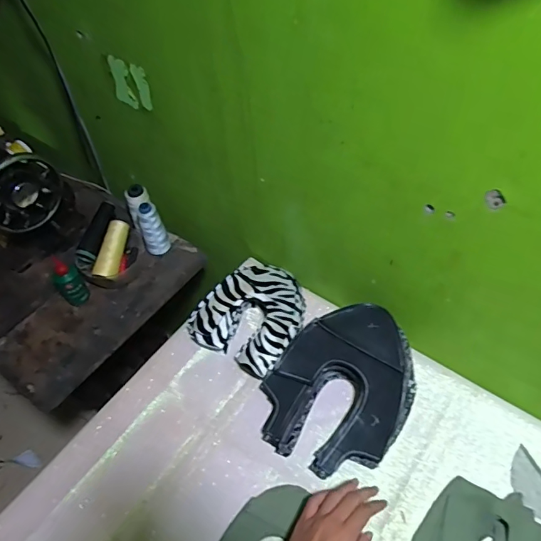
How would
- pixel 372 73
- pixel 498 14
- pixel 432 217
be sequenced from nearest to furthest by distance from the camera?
pixel 498 14 < pixel 372 73 < pixel 432 217

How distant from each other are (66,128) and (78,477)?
0.90m

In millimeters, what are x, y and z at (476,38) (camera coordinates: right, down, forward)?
(175, -196, 392)

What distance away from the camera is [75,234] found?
957 mm

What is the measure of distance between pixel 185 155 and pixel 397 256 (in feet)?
1.51

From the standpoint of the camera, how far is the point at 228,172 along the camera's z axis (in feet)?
2.60

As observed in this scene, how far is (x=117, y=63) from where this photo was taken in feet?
2.52

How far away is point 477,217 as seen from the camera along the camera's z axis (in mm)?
502

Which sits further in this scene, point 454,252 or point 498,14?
point 454,252

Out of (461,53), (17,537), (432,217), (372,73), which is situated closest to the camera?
(461,53)

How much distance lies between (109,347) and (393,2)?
0.66m

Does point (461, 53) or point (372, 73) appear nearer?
point (461, 53)

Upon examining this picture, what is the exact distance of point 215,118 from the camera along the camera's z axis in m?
0.71

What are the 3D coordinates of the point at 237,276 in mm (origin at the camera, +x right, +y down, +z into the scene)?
(-55, 10, 765)

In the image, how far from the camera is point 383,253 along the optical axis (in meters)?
0.65

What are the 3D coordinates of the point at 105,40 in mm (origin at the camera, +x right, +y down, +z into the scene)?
(-272, -378, 759)

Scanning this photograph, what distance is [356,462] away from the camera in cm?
64.0

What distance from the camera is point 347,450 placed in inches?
25.07

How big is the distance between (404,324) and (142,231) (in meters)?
0.51

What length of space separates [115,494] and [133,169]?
2.186ft

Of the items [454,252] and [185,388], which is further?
[185,388]

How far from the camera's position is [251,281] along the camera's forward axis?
755 millimetres

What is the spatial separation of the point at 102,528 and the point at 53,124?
3.215ft
